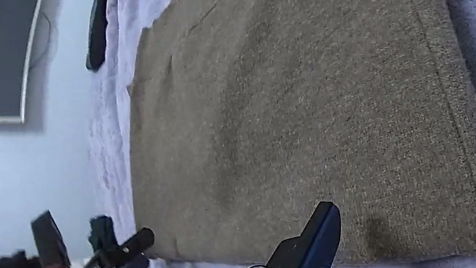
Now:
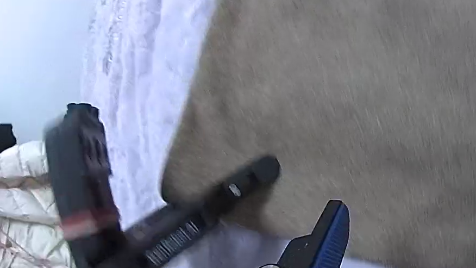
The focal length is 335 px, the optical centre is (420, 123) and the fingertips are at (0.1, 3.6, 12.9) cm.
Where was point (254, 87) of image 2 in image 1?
[155, 168]
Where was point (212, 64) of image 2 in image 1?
[135, 163]
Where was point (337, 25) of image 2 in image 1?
[171, 113]
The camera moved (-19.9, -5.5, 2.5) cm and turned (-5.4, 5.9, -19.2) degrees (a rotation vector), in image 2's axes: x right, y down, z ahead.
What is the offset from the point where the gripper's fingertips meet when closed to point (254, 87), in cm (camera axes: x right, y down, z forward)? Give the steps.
Same point in image 1: (155, 168)
Lens distortion: too large to triangulate
Estimated depth ≈ 23.0 cm
Right of the camera ≈ -12.5 cm
Down from the camera ≈ -2.7 cm
Offset = (right, down, depth) - fingertips = (-12.5, -2.7, 23.0) - (0.1, 3.6, 12.9) = (-12.6, -6.3, 10.1) cm
Is that point where the fingertips would close? no
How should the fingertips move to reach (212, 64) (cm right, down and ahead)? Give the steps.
Same point in image 1: (135, 163)
Lens distortion: too large to triangulate
Estimated depth ≈ 24.5 cm
Right of the camera ≈ -17.9 cm
Down from the camera ≈ -5.1 cm
Offset = (right, down, depth) - fingertips = (-17.9, -5.1, 24.5) - (0.1, 3.6, 12.9) = (-18.0, -8.7, 11.6) cm
Is that point where the fingertips would close? no
